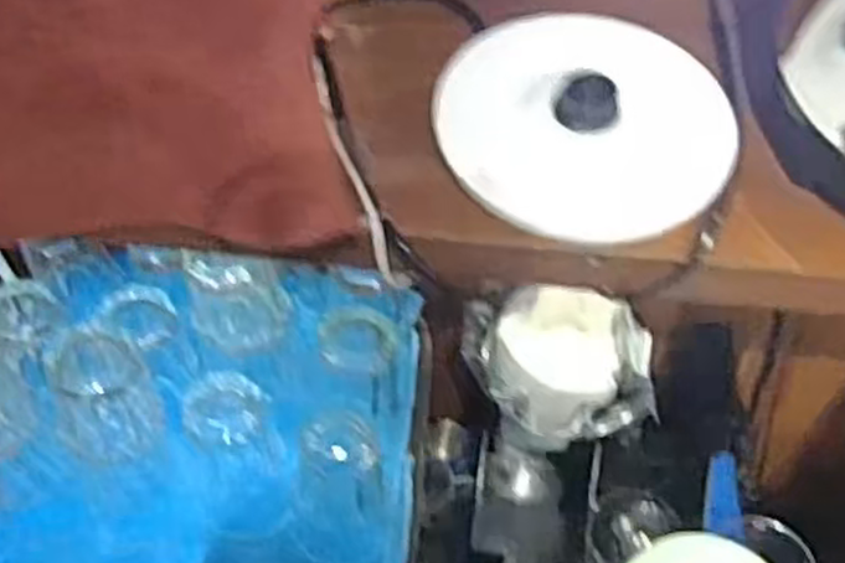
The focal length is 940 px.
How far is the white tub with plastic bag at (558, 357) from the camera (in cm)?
81.9
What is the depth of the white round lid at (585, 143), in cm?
51.4
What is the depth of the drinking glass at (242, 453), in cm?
72.3
